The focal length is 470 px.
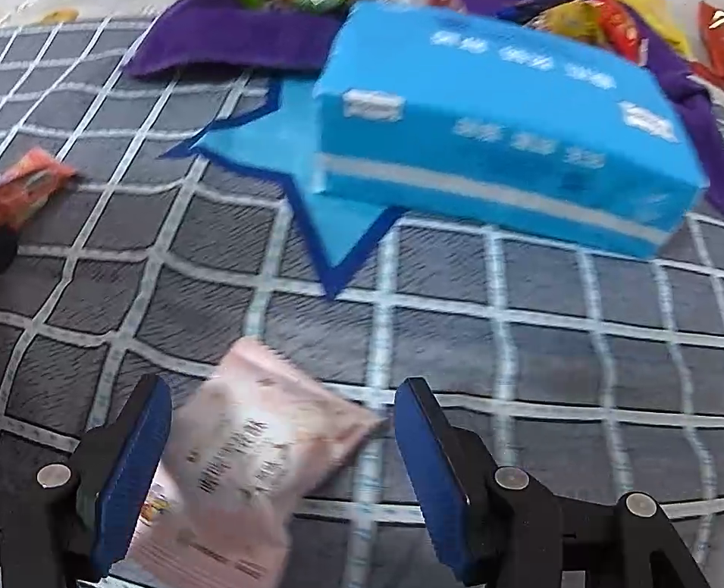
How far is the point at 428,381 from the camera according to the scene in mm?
148

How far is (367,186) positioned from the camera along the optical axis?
0.18 m

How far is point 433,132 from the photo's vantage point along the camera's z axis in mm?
153

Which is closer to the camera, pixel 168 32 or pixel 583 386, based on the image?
pixel 583 386

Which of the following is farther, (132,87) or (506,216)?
(132,87)

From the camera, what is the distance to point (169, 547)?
0.10 meters

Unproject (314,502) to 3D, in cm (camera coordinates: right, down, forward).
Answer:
(-1.1, 5.7, 11.9)

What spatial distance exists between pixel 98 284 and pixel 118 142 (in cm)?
8.9

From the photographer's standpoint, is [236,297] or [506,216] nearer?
[236,297]

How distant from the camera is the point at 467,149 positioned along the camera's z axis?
6.16 inches

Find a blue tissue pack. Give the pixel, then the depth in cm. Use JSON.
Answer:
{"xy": [493, 123], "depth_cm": 14.5}

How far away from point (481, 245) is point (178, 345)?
12.0 cm

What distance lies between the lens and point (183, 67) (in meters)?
0.24

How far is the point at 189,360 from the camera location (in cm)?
14.3

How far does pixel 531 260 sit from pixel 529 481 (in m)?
0.12

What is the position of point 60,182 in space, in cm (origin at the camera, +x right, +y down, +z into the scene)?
(-13.7, -5.1, 17.7)

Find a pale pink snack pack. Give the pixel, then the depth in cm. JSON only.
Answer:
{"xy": [251, 470], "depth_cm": 10.5}

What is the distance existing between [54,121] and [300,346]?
19.5cm

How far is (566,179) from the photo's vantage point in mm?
158
